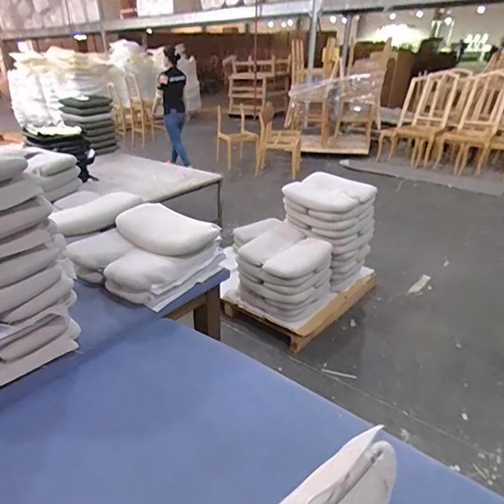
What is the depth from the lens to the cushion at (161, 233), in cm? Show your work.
Edge pixels: (119, 214), (205, 246)
Real size parallel to the image plane ≈ 34.6 cm
Size in pixels = √((205 - 119)² + (246 - 214)²) = 92 px
Focal length ≈ 390 px
Distance = focal length · real size / size in pixels = 390 · 34.6 / 92 = 146.7 cm
